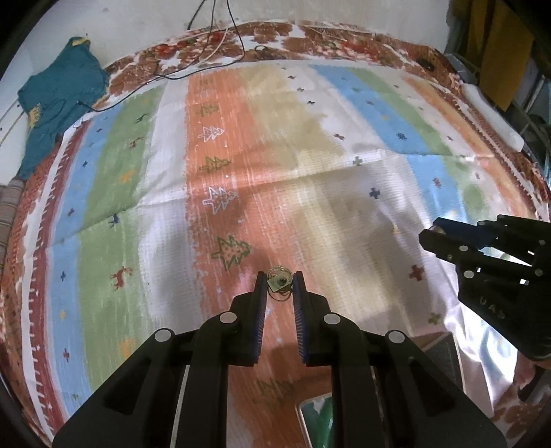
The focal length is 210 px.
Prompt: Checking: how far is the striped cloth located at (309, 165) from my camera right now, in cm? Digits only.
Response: 26.9

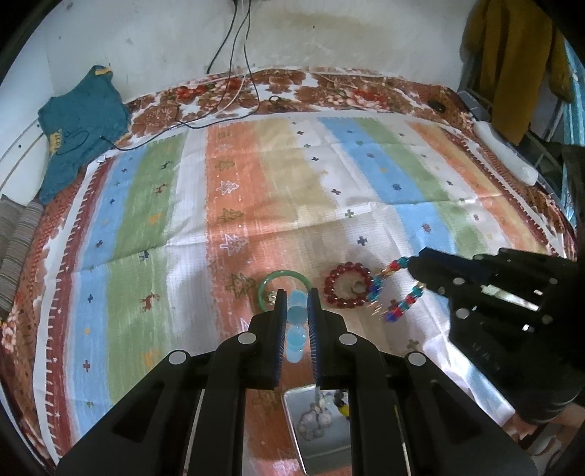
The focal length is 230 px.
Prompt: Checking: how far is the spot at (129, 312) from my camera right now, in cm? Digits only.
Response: 24.2

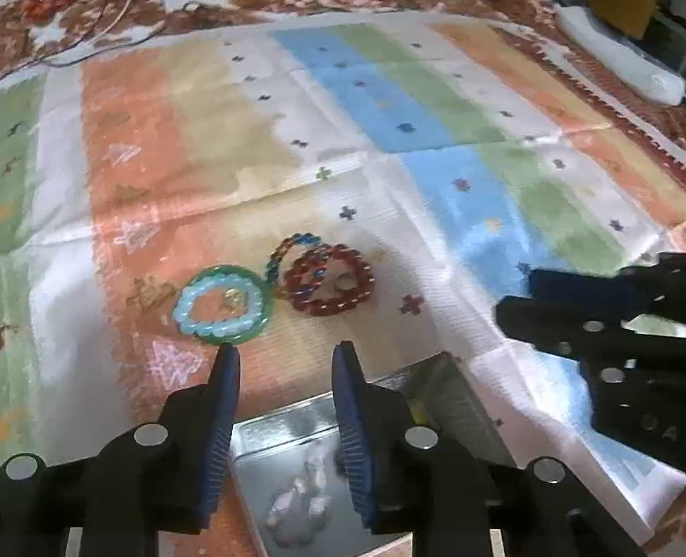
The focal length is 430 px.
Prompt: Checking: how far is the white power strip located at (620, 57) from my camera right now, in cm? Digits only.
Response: 78.8

